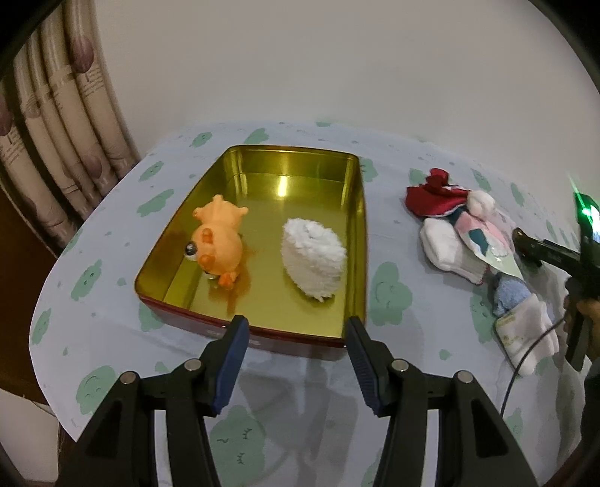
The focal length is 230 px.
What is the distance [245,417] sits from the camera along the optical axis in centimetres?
13.8

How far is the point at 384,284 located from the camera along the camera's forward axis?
213mm

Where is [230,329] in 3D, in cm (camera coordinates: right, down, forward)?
(-3.0, 3.2, 9.7)

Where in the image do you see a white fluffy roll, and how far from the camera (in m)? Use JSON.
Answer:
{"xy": [313, 258], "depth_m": 0.169}

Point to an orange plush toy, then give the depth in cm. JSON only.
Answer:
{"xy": [217, 247], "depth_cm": 17.5}

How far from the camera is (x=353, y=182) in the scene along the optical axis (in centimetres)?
28.5

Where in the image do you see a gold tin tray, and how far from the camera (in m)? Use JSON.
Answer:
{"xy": [348, 239], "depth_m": 0.246}

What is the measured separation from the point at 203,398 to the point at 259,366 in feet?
0.361

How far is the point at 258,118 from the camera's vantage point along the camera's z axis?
449 millimetres

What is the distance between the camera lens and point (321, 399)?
0.496 feet

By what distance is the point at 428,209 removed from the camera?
24.6cm

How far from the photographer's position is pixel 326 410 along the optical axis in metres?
0.146

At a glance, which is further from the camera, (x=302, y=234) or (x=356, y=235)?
(x=356, y=235)

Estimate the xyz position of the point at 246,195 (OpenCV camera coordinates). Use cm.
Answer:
(-6.5, -8.2, 29.1)

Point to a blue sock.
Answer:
(507, 295)

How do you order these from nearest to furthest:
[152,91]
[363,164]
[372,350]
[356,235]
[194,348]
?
[372,350] < [194,348] < [356,235] < [363,164] < [152,91]

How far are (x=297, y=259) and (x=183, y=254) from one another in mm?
122

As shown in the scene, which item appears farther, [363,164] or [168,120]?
[168,120]

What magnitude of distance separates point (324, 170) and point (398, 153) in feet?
0.601

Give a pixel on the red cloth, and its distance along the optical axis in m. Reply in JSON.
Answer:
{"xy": [435, 197], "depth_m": 0.245}

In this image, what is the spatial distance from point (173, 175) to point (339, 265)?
1.081 ft

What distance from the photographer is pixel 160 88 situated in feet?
1.289
